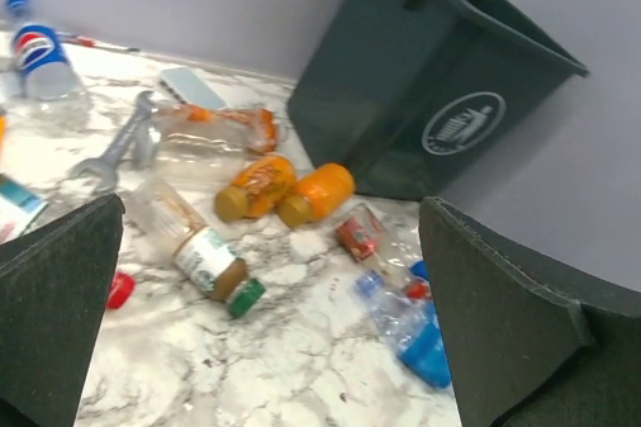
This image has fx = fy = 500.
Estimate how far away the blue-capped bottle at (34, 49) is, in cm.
58.2
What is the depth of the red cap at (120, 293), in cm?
42.9
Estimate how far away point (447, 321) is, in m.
0.123
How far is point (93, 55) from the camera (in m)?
0.725
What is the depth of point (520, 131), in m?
0.878
